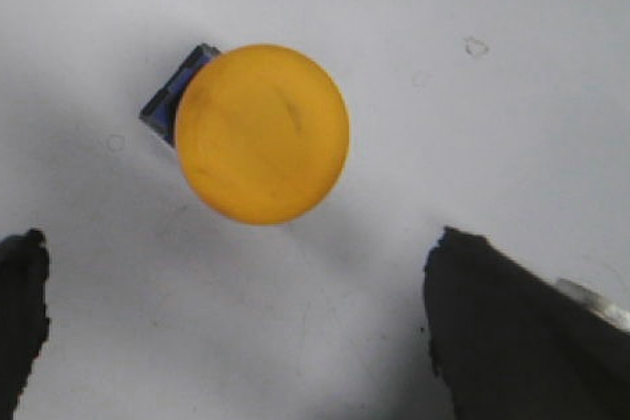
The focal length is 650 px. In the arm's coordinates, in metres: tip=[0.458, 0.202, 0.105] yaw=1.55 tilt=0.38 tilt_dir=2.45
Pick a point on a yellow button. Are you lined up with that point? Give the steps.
Yellow button: at (263, 131)
Spot straight below the gripper: (159, 213)
Offset right in the image ~ 0.010 m
Offset up in the image ~ 0.031 m
Image right, in the arm's axes = (cos(yaw), sin(yaw)) = (cos(1.55), sin(1.55)) = (0.021, 1.000)
Image up, in the arm's axes = (-sin(yaw), cos(yaw)) = (-1.000, 0.021)
Move = offset right * image right + offset up * image up = 0.010 * (0.021, 1.000) + 0.031 * (-1.000, 0.021) = (-0.031, 0.011) m
Goal = tip + move = (0.458, 0.202) + (-0.031, 0.011) = (0.427, 0.213) m
Distance to move = sqrt((-0.031)**2 + 0.011**2) = 0.033 m
Lined up (within 0.02 m)? 0.033 >= 0.02, so no
